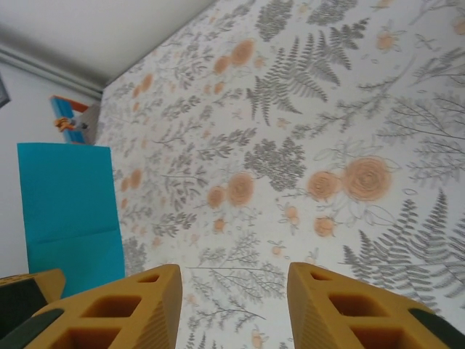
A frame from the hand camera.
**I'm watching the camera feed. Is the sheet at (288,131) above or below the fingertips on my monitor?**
Above

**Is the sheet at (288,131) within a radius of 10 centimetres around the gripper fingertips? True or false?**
False

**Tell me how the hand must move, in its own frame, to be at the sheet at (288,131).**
Right 6.0 centimetres, down 2.6 centimetres and forward 23.8 centimetres

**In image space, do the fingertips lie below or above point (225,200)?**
Below

